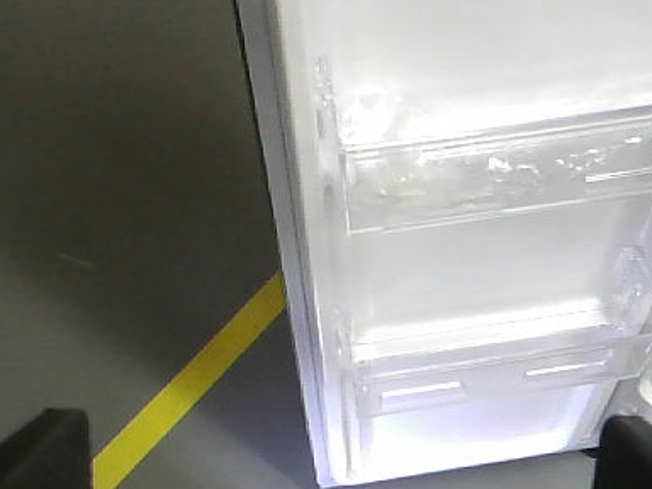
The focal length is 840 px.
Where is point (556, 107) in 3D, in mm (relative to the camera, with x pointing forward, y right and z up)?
(606, 167, 98)

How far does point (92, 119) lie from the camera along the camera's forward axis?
1599 millimetres

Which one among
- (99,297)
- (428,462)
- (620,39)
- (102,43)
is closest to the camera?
(620,39)

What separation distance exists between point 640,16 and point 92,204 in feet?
3.60

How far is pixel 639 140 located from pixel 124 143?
116.1 centimetres

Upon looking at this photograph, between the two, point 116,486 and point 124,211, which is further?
point 124,211

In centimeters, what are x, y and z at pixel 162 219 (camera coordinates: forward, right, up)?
(143.2, -27.1, 4.1)

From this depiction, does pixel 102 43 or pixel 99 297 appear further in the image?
pixel 102 43

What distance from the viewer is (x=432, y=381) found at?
0.87 metres

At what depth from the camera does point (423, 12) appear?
55.8cm

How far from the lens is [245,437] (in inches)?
46.98

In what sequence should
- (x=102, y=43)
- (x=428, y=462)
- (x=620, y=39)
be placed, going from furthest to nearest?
(x=102, y=43)
(x=428, y=462)
(x=620, y=39)

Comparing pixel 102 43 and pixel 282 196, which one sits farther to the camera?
pixel 102 43

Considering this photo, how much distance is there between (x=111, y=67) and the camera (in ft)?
5.53

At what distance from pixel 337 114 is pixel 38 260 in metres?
0.99

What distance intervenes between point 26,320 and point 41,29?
2.386ft

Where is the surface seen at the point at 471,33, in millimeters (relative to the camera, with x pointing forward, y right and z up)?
(570, 99, 142)

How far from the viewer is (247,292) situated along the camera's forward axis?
132.0cm

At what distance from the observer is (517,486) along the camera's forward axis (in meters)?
1.12

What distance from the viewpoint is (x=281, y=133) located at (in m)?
0.62

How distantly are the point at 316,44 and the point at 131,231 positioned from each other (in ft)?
3.03

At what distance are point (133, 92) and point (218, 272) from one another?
476mm

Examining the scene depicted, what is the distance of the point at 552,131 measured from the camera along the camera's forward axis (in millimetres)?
539
